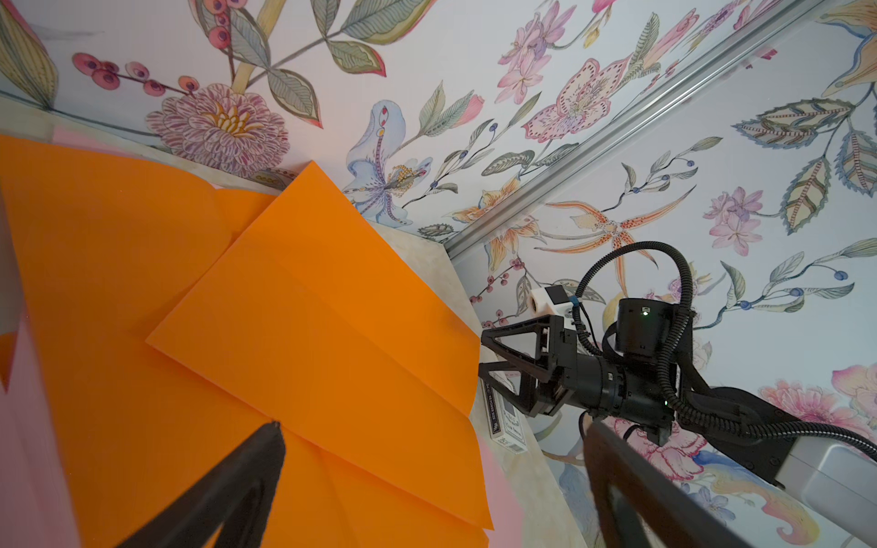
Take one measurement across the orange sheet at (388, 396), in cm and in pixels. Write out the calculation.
Real span ≈ 29.4 cm
Endpoints: (228, 250), (483, 482)
Span in pixels = √((483 − 228)² + (482 − 250)²) = 345 px
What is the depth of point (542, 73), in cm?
34.1
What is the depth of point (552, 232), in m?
0.59
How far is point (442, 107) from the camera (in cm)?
31.6
